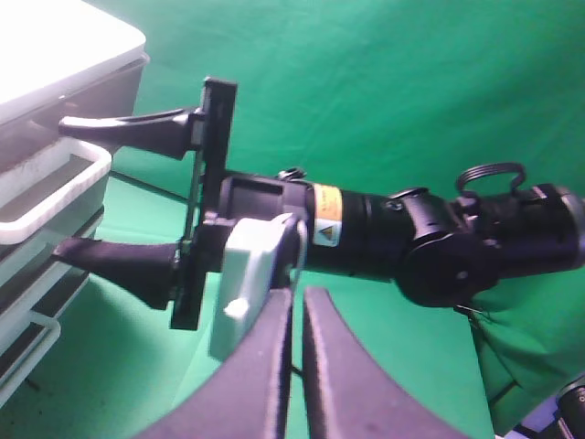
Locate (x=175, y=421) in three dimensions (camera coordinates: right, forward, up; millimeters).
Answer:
(-17, 64, -31)

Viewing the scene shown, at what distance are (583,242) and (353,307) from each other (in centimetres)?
41.2

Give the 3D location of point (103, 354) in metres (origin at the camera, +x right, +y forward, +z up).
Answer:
(-0.195, 0.468, -0.154)

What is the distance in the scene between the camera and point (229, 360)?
0.083 meters

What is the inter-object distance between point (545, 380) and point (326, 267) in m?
0.597

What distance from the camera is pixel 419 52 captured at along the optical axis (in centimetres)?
52.2

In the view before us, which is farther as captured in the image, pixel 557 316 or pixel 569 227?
pixel 557 316

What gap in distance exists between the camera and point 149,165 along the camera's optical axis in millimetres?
690

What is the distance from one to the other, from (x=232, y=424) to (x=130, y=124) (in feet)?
0.755

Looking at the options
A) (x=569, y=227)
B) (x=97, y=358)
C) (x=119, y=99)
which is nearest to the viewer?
(x=569, y=227)

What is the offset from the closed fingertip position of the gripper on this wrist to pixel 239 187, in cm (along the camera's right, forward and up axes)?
(-3.4, 14.9, 4.2)

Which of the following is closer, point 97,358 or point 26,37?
point 26,37

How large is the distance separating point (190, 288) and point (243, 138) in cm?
38.3

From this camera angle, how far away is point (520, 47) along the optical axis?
0.502 m

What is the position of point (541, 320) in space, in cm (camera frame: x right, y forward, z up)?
(37.6, 68.6, -17.5)

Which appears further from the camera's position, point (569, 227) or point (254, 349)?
point (569, 227)

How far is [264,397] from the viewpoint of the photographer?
0.071m

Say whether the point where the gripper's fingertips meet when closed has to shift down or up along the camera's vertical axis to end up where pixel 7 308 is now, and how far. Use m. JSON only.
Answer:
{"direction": "down", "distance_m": 0.042}

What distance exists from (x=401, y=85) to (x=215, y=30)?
235mm

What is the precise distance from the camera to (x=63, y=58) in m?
0.306

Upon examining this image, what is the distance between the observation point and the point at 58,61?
300 millimetres

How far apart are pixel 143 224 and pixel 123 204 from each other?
50mm

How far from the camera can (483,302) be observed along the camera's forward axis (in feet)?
2.400

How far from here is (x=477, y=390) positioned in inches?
24.85

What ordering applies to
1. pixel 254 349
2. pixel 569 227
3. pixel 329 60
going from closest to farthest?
pixel 254 349 < pixel 569 227 < pixel 329 60

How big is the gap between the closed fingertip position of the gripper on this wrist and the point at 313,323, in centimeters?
2.4

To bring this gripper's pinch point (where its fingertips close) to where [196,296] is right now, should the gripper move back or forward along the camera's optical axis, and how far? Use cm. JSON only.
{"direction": "forward", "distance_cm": 14.9}
